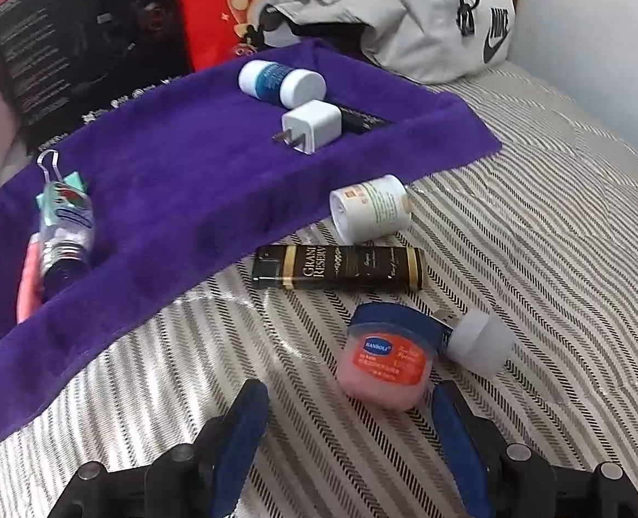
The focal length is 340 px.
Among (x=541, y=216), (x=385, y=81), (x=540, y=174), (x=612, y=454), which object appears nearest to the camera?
(x=612, y=454)

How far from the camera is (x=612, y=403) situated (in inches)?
4.00

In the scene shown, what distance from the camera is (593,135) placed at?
0.273 metres

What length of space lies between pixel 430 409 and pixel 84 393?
0.158 meters

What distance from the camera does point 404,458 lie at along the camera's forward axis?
103 millimetres

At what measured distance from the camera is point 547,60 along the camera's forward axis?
0.466m

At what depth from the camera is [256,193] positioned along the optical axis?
14.7 cm

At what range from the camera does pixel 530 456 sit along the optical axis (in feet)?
0.195

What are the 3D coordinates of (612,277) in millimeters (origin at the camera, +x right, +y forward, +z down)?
(176, 147, 5)

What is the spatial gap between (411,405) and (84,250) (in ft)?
0.603

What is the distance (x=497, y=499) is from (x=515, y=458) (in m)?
0.012

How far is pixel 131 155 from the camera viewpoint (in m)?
0.241

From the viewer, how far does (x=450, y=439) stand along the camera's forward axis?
0.084 meters

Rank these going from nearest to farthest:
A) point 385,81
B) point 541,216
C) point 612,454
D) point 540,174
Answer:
point 612,454, point 541,216, point 540,174, point 385,81

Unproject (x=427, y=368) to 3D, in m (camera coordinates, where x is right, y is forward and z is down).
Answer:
(0.038, 0.111, 0.039)

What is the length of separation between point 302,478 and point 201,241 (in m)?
0.106

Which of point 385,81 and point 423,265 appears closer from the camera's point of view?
point 423,265

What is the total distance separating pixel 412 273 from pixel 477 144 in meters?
0.130

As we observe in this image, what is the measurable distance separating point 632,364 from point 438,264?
12.4 centimetres

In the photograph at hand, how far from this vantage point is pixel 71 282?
146 millimetres

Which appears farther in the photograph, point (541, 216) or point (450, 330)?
point (541, 216)

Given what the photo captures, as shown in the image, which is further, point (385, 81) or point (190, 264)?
point (385, 81)

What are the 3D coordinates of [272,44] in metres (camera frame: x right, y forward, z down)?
(-0.058, 0.328, -0.247)
